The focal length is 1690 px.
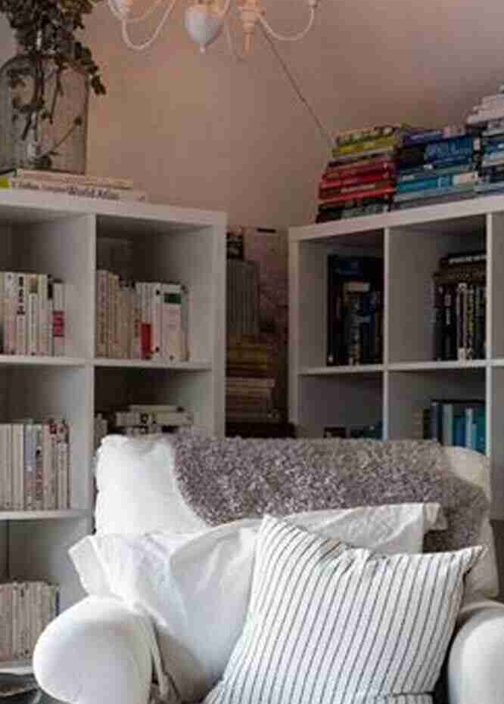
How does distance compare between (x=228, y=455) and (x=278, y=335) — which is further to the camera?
(x=278, y=335)

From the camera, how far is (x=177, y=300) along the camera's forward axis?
4487 millimetres

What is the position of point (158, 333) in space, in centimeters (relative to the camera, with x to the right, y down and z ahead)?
(-24, -5, 444)

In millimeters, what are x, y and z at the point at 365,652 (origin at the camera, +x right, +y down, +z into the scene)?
(215, 573, 3183)

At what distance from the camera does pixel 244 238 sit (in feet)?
16.0

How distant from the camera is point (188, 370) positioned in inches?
178

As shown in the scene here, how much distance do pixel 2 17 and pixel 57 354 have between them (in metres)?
0.93

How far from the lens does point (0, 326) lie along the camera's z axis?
417cm

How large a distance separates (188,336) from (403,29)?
109cm

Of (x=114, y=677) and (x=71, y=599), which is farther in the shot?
(x=71, y=599)

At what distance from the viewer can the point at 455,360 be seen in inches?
173

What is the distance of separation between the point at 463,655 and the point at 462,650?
0.06ft

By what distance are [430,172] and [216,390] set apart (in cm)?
80

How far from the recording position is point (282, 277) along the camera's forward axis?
497 cm

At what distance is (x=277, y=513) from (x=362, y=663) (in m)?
0.61

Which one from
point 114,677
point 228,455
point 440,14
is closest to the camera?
point 114,677

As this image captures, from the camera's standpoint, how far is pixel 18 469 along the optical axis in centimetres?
414

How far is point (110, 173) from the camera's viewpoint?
4716 millimetres

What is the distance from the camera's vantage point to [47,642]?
3136 mm

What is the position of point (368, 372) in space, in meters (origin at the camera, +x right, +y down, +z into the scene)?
(0.32, 0.06, 4.61)

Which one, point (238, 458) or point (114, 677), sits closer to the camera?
point (114, 677)

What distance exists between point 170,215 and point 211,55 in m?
0.74

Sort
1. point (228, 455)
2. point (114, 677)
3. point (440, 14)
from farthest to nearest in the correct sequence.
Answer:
point (440, 14), point (228, 455), point (114, 677)
